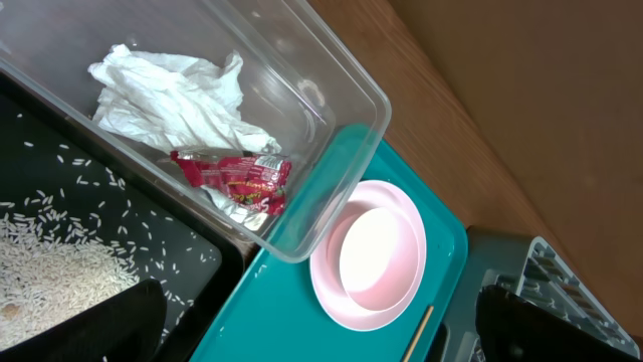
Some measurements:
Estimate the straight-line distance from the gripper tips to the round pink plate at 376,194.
338mm
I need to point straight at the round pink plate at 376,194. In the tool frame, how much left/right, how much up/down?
68mm to the right and 129mm down
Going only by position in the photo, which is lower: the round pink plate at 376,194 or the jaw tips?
the jaw tips
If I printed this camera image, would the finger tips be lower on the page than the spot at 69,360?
no
